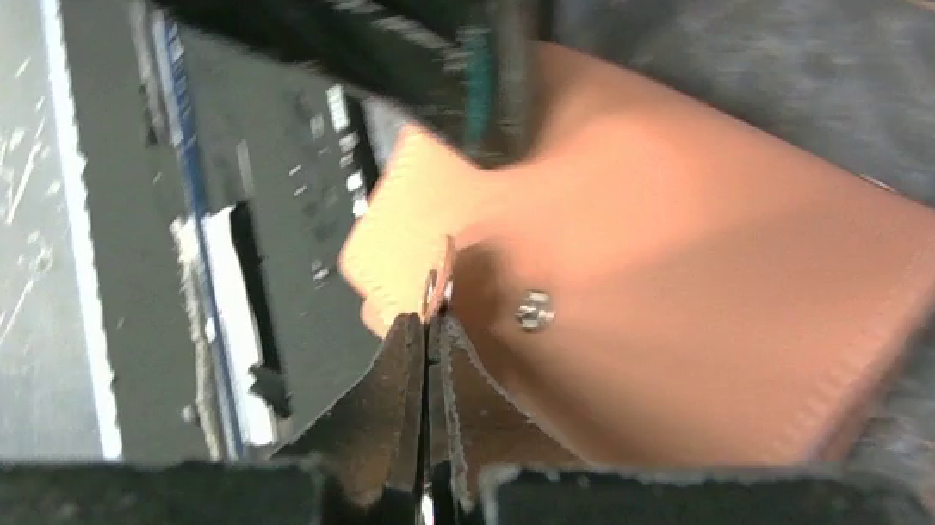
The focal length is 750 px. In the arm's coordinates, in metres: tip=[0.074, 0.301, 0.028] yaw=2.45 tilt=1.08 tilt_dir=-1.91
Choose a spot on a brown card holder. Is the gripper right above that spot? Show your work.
Brown card holder: at (741, 274)
Going straight down, the gripper lands at: (486, 324)
Gap right in the picture ~ 0.058 m
Gap up in the picture ~ 0.009 m
Picture right, in the arm's axes = (cos(yaw), sin(yaw)) = (cos(2.45), sin(2.45)) = (-0.770, 0.638)
Picture up, in the arm's axes = (-sin(yaw), cos(yaw)) = (-0.638, -0.770)
Move = gap right * picture right + gap up * picture up = 0.058 * (-0.770, 0.638) + 0.009 * (-0.638, -0.770) = (-0.050, 0.030) m
New position = tip + move = (0.074, 0.301) + (-0.050, 0.030) = (0.024, 0.331) m
Distance to move = sqrt((-0.050)**2 + 0.030**2) = 0.058 m
Lined up (within 0.02 m)? 0.058 >= 0.02, so no
